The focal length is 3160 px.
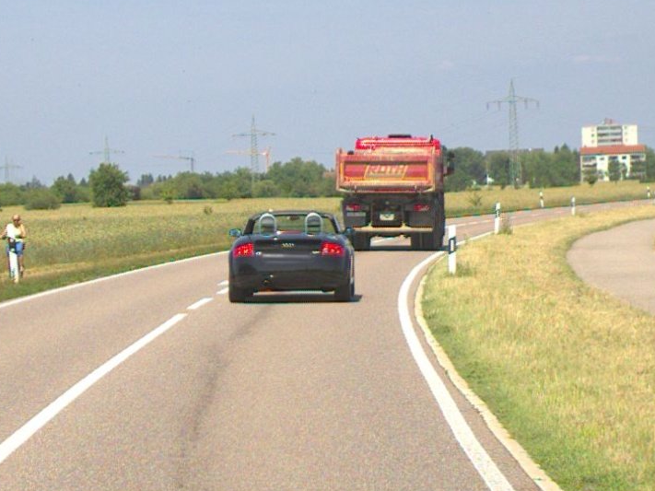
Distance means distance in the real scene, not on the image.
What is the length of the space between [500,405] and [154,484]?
6735 mm

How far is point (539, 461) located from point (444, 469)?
884 mm

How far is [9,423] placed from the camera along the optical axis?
21.6 meters

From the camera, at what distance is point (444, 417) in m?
21.8

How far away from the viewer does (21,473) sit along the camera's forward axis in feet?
57.7

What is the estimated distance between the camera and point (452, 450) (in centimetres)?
1916

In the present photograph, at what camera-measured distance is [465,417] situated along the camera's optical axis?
21.8 metres

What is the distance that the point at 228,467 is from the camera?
58.9ft

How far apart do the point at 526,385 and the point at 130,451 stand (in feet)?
19.8

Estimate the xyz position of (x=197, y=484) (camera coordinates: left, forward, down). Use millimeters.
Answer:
(699, 16964, 1273)

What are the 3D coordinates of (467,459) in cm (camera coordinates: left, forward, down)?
(-82, 1863, 125)

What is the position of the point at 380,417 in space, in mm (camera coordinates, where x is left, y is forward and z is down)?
(-369, 21791, 1182)

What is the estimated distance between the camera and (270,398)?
2397 cm

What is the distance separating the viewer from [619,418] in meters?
20.4

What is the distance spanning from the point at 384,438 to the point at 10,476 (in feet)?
10.9

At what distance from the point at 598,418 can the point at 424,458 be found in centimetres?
214

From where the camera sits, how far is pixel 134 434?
2051 centimetres

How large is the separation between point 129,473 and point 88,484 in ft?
2.33
